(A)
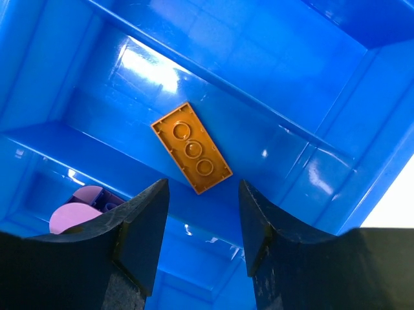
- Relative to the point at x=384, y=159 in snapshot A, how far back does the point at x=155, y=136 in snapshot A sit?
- 0.064 m
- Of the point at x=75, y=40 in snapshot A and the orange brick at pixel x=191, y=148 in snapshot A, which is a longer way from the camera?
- The orange brick at pixel x=191, y=148 in snapshot A
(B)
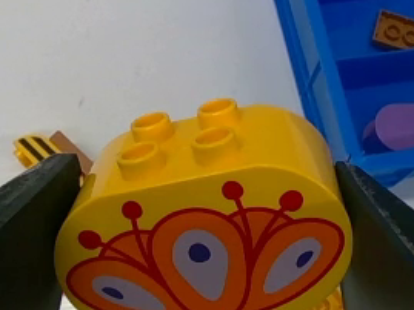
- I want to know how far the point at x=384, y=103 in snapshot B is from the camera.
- 0.481 m
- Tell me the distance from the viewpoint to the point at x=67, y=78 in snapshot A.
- 0.163 m
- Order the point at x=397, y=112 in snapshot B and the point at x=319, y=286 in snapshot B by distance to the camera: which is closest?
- The point at x=319, y=286 in snapshot B
